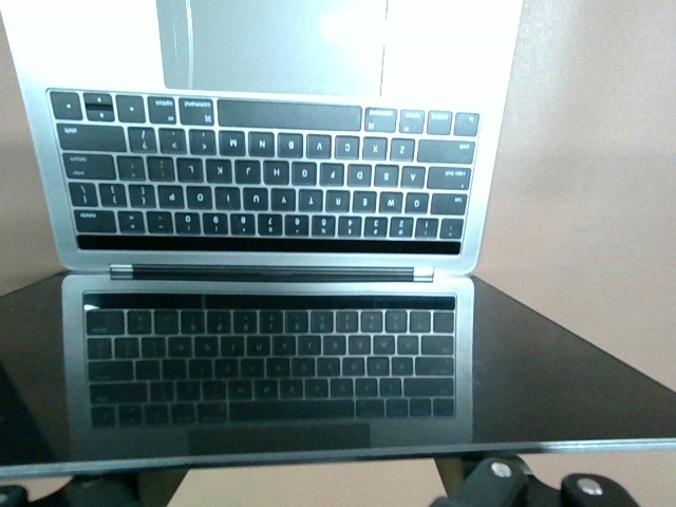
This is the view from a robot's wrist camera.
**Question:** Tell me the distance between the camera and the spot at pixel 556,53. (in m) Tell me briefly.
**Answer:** The camera is 0.269 m from the spot at pixel 556,53.

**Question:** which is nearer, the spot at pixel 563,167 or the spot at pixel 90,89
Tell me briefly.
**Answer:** Looks like the spot at pixel 90,89.

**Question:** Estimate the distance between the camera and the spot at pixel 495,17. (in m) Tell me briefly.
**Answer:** Depth: 0.253 m.

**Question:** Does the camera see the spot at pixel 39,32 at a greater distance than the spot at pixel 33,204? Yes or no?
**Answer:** no

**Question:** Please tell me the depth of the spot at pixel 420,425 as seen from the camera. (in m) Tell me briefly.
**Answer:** I'd say 0.136 m.

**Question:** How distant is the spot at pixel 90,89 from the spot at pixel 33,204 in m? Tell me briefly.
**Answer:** Close to 0.090 m.

